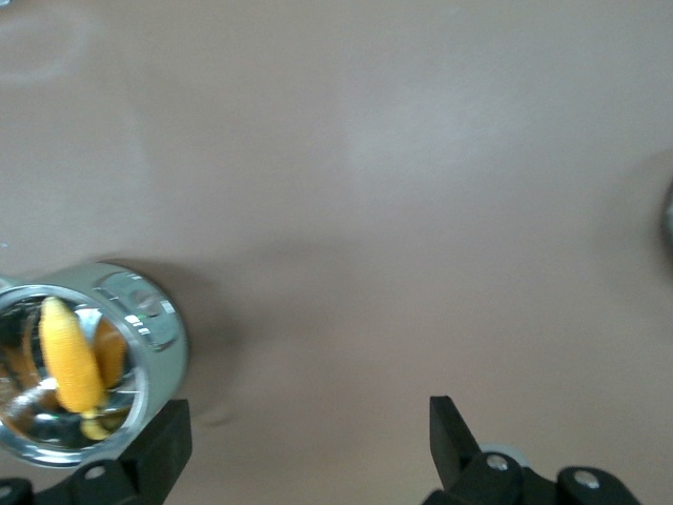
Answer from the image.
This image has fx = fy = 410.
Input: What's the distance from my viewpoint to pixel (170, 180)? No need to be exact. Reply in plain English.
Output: The camera is 0.58 meters from pixel (170, 180).
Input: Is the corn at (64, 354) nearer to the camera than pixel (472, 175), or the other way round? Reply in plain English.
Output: The corn at (64, 354) is nearer the lens.
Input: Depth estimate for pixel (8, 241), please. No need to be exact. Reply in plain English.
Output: 0.60 meters, roughly.
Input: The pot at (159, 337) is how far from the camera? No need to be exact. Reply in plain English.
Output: 0.52 meters or so.
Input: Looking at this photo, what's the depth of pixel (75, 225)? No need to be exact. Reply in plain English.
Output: It's 0.59 meters away.
